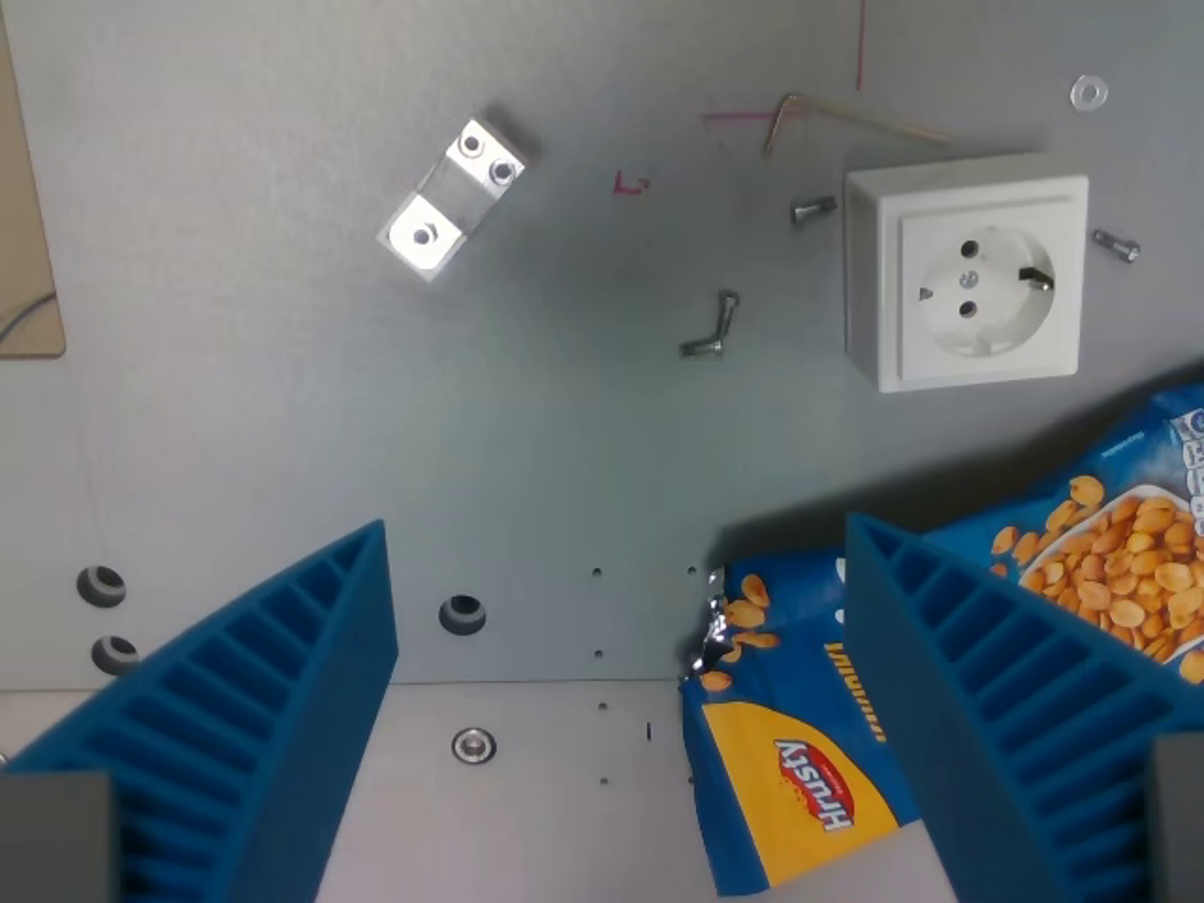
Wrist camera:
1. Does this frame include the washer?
Yes
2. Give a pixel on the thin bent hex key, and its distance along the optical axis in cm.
(909, 128), 39.0 cm
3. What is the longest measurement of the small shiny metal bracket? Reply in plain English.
The real-world length of the small shiny metal bracket comes to approximately 5.4 cm.
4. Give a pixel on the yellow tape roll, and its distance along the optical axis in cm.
I don't see any yellow tape roll in this image.
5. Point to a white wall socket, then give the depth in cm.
(969, 277), 36.7 cm
